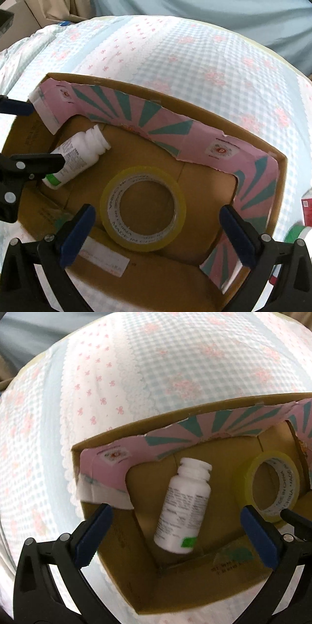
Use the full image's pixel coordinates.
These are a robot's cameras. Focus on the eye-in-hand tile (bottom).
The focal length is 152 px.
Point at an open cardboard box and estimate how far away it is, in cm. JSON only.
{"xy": [202, 582], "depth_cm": 12.2}
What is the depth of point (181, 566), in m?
0.171
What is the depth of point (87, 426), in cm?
20.6
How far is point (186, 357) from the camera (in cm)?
22.9
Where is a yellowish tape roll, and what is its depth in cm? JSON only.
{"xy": [289, 491], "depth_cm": 17.5}
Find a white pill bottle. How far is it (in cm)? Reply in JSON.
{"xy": [185, 506], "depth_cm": 15.3}
